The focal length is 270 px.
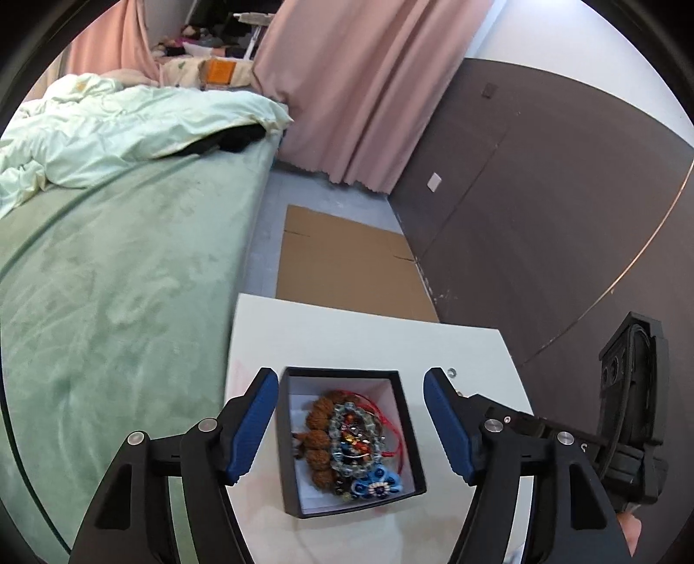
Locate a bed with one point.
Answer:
(109, 282)

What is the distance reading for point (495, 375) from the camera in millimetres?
372

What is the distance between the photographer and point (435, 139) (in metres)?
1.301

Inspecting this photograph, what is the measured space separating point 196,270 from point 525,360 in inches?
34.52

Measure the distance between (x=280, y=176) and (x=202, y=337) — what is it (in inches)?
58.48

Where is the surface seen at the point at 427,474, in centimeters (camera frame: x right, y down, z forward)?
(8.3, 18.5, 23.5)

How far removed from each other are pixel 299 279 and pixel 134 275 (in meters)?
0.744

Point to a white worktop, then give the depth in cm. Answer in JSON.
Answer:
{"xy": [347, 343], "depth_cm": 31.3}

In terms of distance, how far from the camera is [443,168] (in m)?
1.218

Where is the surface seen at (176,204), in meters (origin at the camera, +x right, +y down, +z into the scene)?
(-0.287, -0.161, 0.354)

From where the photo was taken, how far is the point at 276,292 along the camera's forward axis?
906mm

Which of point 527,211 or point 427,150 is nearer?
point 527,211

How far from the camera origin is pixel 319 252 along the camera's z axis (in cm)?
112.7

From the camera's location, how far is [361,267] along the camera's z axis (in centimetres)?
117.2

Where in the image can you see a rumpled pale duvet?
(109, 126)

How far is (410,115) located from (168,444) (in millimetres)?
1687

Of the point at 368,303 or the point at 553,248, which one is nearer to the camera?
the point at 553,248

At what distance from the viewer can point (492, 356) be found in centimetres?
39.7

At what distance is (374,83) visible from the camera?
3.497 ft

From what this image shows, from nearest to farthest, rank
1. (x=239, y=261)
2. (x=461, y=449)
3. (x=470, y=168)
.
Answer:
1. (x=461, y=449)
2. (x=239, y=261)
3. (x=470, y=168)
